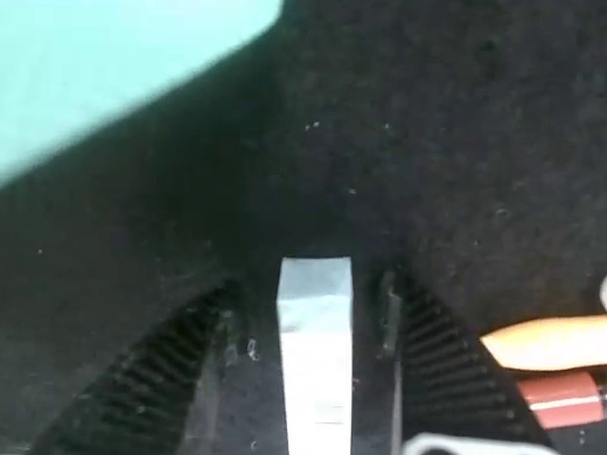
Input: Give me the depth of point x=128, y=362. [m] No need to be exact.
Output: The distance from the camera to point x=128, y=362 is 0.10 m.
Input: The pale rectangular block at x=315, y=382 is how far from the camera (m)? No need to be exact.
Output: The pale rectangular block at x=315, y=382 lies at roughly 0.12 m from the camera.
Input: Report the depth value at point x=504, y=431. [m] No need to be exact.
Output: In this image, the depth of point x=504, y=431 is roughly 0.08 m.
